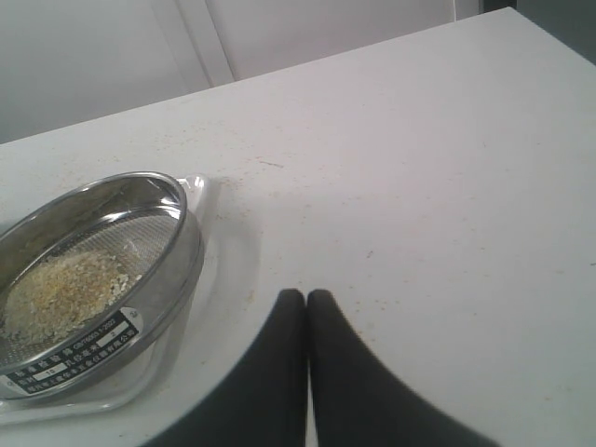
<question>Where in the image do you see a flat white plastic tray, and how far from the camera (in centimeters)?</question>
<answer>(170, 346), 31.4 centimetres</answer>
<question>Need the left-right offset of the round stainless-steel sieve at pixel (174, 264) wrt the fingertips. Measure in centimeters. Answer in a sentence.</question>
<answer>Taken left-right from the claw, the round stainless-steel sieve at pixel (174, 264) is located 8.3 centimetres left.</answer>
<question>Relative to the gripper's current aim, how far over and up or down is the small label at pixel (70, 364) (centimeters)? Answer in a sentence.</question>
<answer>To center the small label at pixel (70, 364) on the tool axis, the gripper moves 13.3 centimetres left and 11.4 centimetres down.</answer>
